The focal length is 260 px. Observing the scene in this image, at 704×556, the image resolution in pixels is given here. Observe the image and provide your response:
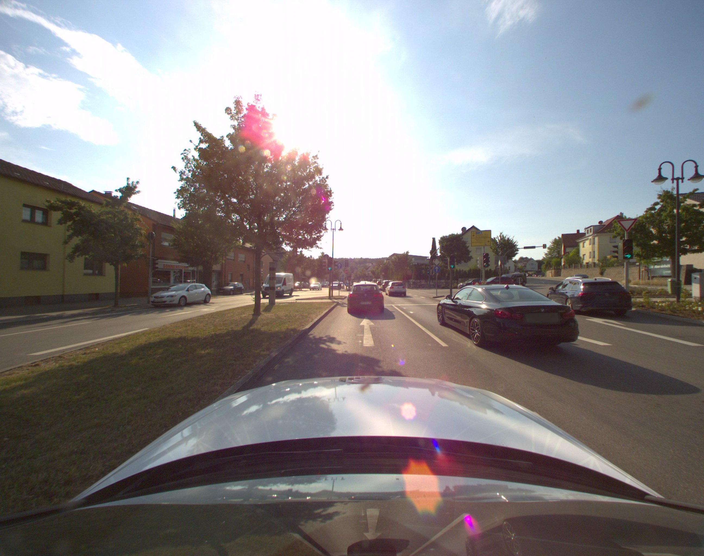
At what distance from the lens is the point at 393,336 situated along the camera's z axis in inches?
278

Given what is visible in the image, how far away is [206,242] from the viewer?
2451cm

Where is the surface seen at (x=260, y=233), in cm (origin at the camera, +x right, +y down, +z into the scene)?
(-389, -173, 1063)

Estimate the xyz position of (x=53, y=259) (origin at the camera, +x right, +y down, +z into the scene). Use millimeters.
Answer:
(-19121, -1058, 16590)

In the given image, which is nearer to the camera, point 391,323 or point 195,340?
point 195,340

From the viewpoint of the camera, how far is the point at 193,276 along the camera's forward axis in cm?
3084

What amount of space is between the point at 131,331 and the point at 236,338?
4307mm

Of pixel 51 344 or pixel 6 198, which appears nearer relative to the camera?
pixel 51 344

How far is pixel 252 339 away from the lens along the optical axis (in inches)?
251

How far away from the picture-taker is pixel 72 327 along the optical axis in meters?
9.33

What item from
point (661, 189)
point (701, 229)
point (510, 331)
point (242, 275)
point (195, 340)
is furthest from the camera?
point (242, 275)

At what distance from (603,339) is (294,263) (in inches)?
2042

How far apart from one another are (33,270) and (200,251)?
33.2 feet

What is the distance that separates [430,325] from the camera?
28.3 feet

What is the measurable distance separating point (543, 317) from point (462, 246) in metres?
43.0

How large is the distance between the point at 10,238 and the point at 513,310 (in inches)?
951

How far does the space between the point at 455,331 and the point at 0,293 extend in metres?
22.9

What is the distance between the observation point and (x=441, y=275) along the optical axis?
162ft

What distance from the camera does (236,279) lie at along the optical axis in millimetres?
40568

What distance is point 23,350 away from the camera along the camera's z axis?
6054 mm

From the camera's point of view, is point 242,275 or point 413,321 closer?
point 413,321

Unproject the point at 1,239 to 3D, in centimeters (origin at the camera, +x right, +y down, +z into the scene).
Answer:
(-1904, -198, 1412)

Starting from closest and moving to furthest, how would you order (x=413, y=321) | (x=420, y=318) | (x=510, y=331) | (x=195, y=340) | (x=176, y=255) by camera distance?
(x=510, y=331) → (x=195, y=340) → (x=413, y=321) → (x=420, y=318) → (x=176, y=255)
